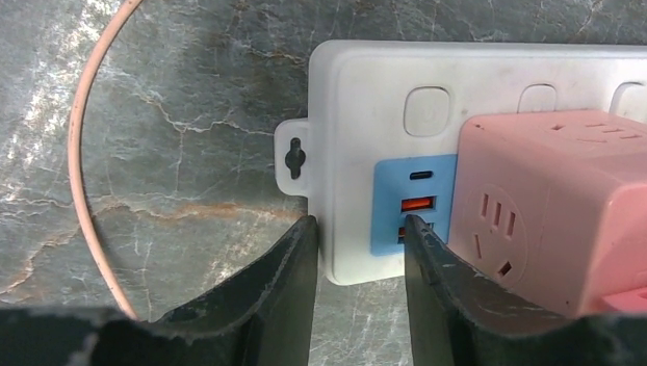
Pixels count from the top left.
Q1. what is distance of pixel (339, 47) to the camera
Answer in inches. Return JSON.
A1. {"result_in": 5.0}

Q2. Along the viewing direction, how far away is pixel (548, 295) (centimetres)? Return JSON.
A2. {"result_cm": 10.8}

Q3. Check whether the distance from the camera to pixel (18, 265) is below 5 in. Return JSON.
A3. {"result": false}

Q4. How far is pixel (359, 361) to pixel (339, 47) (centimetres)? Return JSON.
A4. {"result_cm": 14.4}

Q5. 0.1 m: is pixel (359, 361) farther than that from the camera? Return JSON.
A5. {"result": true}

